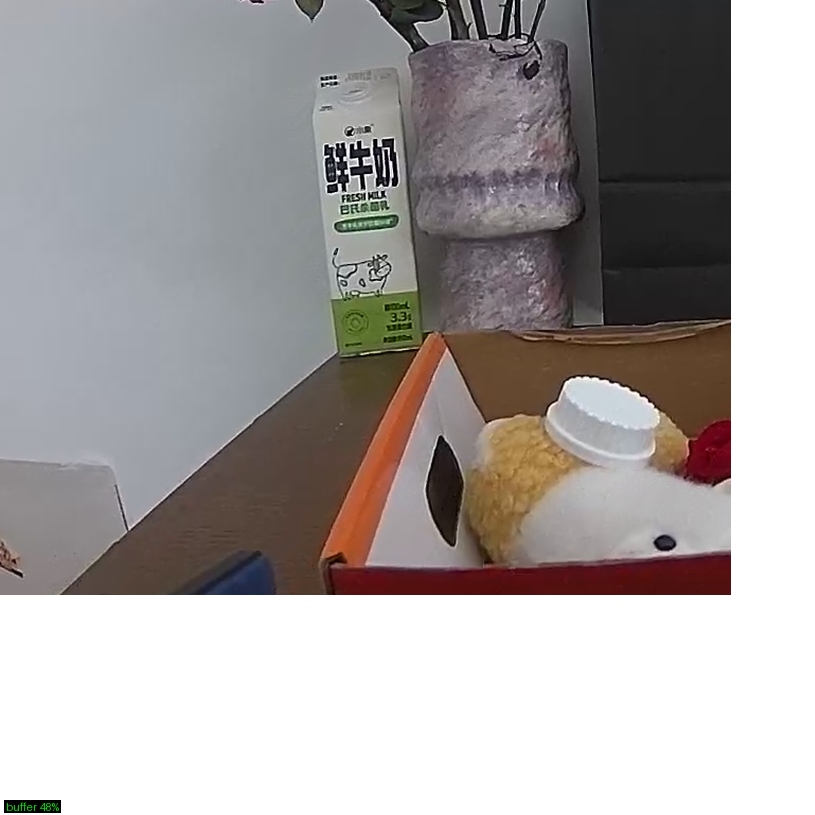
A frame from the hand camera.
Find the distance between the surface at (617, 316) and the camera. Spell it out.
twenty-two inches

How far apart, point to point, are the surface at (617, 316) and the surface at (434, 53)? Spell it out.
nine inches

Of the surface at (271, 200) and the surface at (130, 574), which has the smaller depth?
the surface at (130, 574)

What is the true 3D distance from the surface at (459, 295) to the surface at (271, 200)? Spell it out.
nine inches

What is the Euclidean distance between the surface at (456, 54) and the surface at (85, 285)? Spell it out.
twenty inches

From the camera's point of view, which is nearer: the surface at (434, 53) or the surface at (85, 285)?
the surface at (434, 53)

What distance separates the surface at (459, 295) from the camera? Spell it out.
twenty-five inches

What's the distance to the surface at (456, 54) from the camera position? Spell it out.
twenty-two inches

